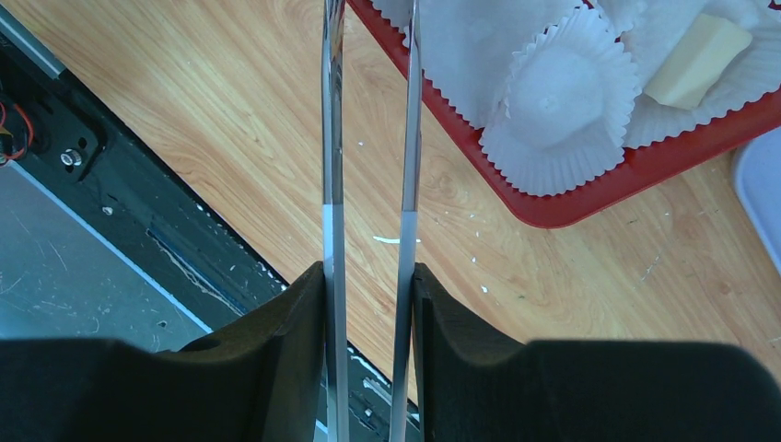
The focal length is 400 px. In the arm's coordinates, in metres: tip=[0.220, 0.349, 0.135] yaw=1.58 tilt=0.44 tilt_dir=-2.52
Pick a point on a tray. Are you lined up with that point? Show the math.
Tray: at (658, 161)
Where the gripper would land: (426, 164)
Offset right in the image: about 0.108 m
Offset up in the image: about 0.029 m
Image right, in the arm's axes = (cos(yaw), sin(yaw)) = (cos(1.58), sin(1.58)) = (-0.009, 1.000)
Image up, in the arm's axes = (-sin(yaw), cos(yaw)) = (-1.000, -0.009)
Move = offset right * image right + offset up * image up = 0.108 * (-0.009, 1.000) + 0.029 * (-1.000, -0.009) = (-0.030, 0.108) m
Goal = tip + move = (0.220, 0.349) + (-0.030, 0.108) = (0.190, 0.457) m
Length of the move = sqrt((-0.030)^2 + 0.108^2) = 0.112 m
Lined up (within 0.02 m)? 0.112 >= 0.02, so no
